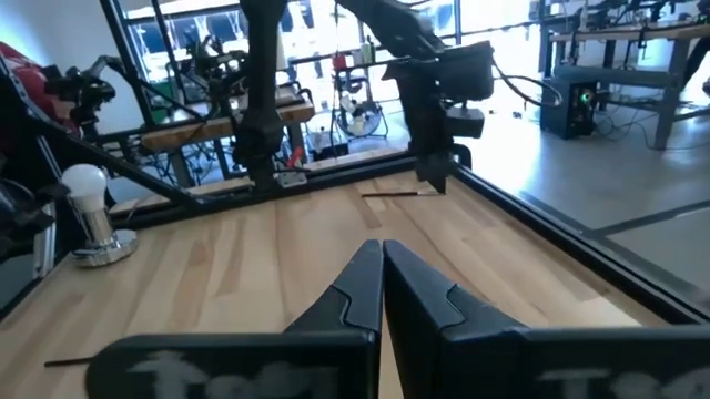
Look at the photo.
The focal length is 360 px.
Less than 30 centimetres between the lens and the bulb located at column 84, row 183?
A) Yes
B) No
B)
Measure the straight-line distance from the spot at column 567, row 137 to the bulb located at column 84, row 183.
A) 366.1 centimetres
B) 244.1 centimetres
A)
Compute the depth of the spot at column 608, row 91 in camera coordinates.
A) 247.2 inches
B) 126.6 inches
B)
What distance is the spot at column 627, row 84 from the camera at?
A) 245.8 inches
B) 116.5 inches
B)
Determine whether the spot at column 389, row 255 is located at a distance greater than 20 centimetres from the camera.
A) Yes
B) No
B)
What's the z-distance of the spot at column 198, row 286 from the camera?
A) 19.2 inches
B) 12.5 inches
A)
